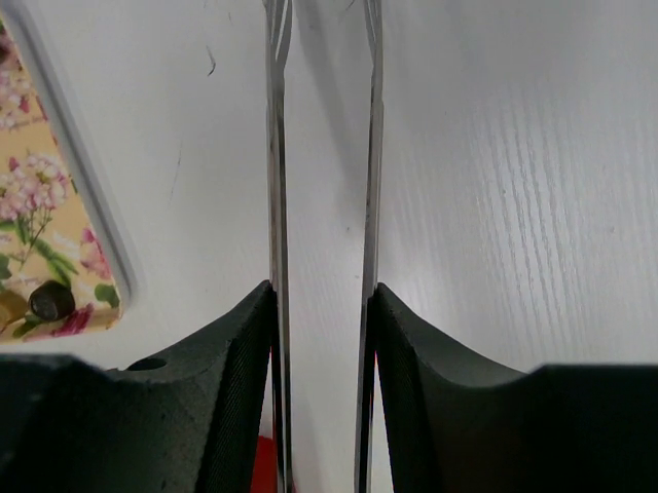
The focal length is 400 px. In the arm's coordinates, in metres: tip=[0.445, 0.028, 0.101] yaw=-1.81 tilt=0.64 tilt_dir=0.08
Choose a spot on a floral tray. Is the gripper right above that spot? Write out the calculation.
Floral tray: at (48, 241)
Where the gripper would land: (360, 238)
Gap right in the picture ≈ -0.217 m
Gap up in the picture ≈ -0.014 m
Picture right, in the arm's axes = (cos(yaw), sin(yaw)) = (cos(-1.81), sin(-1.81)) = (-0.237, -0.972)
Picture up, in the arm's axes = (-sin(yaw), cos(yaw)) = (0.972, -0.237)
Move = gap right × picture right + gap up × picture up = -0.217 × (-0.237, -0.972) + (-0.014) × (0.972, -0.237) = (0.038, 0.214) m
New position = tip + move = (0.445, 0.028) + (0.038, 0.214) = (0.483, 0.242) m
Length of the move = √(0.038² + 0.214²) = 0.217 m
Lined up (within 0.02 m)? 0.217 ≥ 0.02, so no
